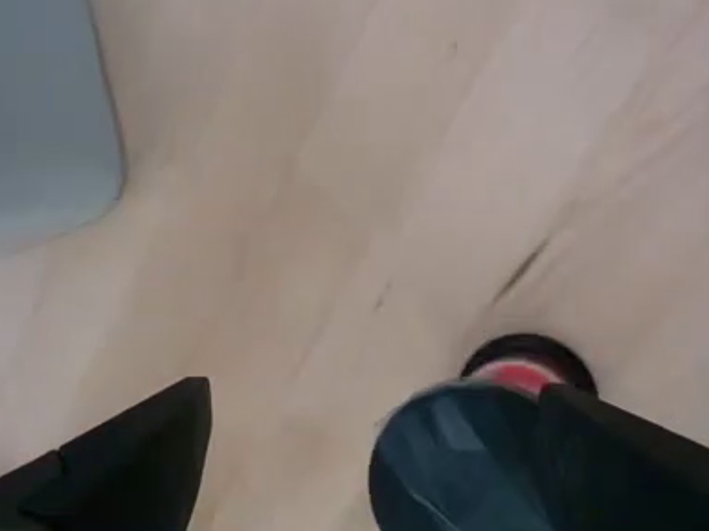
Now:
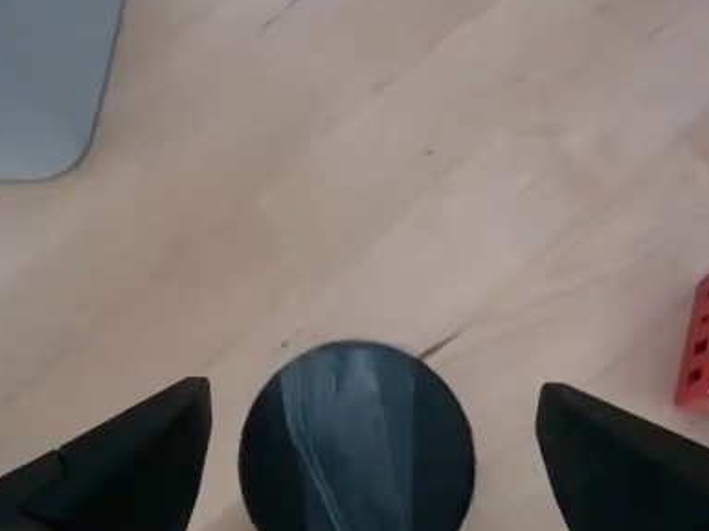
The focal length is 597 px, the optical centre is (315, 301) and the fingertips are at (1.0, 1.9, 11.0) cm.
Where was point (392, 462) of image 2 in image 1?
[506, 479]
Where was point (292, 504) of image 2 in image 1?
out of view
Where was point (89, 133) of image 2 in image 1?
[119, 155]
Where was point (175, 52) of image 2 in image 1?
[159, 31]
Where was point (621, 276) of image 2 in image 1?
out of view
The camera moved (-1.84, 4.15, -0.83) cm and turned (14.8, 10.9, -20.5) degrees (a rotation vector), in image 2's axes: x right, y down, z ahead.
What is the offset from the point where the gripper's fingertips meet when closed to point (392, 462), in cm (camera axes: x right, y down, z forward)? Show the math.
Match in image 1: (506, 479)
Lens distortion: small
Corrected for the turn = (506, 479) rotated by (-14.8, -10.9, 20.5) degrees = (296, 697)
Parallax in y = 697 − 462 = 235 px
Pixels from centre = 697 − 301 = 396 px
Depth = (focal length × move down − pixels from centre × move ahead) / parallax = (597 × 4.15 − 396 × (-0.83)) / 235 = (2477.55 − (-328.68)) / 235 = 2806.23 / 235 = 11.9 cm
Right of the camera = (x − centre x) × depth / focal length = (392 − 315) × 11.9 / 597 = 1.5 cm
Down from the camera = (y − centre y) × depth / focal length = (462 − 301) × 11.9 / 597 = 3.2 cm
From the fingertips = (right, down, depth) − fingertips = (1.5, 3.2, 11.9) − (1.0, 1.9, 11.0) = (0.5, 1.3, 0.9) cm
Is that point where the fingertips would close? maybe
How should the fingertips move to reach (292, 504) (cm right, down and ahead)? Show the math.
Match in image 1: out of view, so can't triangulate
Depth ≈ 11.3 cm
Right of the camera = (x − centre x) × depth / focal length = (292 − 315) × 11.3 / 597 = -0.4 cm
Down from the camera = (y − centre y) × depth / focal length = (504 − 301) × 11.3 / 597 = 3.8 cm
From the fingertips = (right, down, depth) − fingertips = (-0.4, 3.8, 11.3) − (1.0, 1.9, 11.0) = (-1.4, 1.9, 0.3) cm
Is that point where the fingertips would close? no
